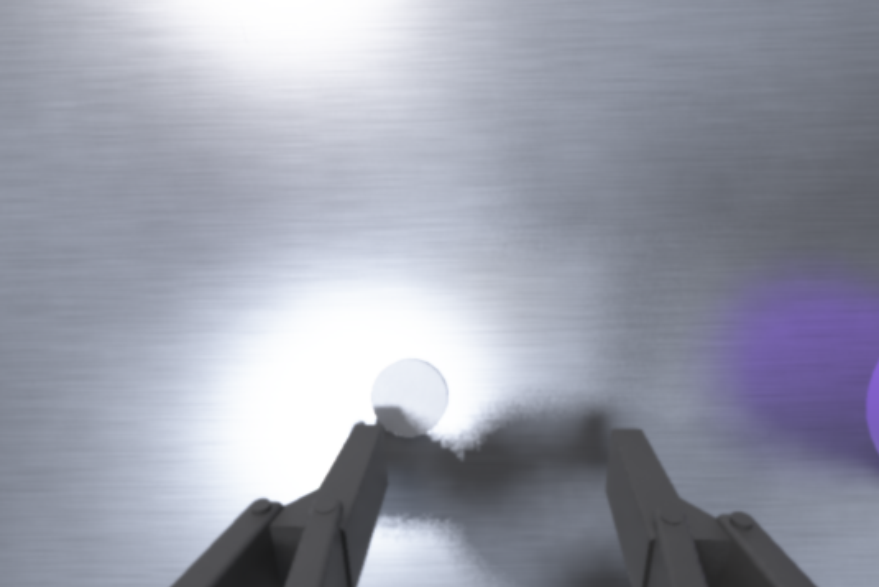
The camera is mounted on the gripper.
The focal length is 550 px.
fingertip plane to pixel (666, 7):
6.3 cm
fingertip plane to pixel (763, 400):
2.2 cm
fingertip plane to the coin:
1.6 cm
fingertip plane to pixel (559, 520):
0.6 cm
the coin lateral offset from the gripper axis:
Left 2.8 cm
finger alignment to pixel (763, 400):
Right 8.5 cm, up 1.0 cm
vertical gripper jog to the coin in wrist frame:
Up 1.1 cm
